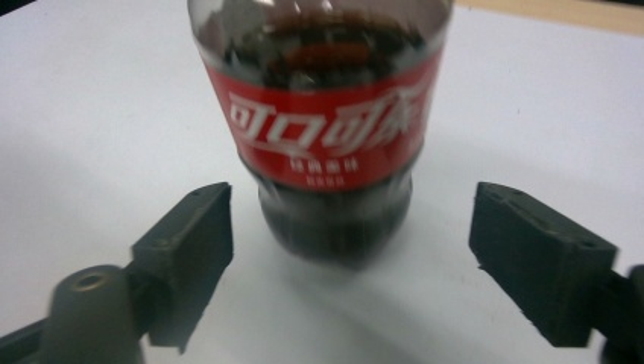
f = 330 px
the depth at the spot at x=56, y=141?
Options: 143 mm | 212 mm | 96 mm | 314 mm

212 mm

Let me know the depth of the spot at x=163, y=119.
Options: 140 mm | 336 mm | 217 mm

217 mm

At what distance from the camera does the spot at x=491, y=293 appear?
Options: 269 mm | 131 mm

131 mm

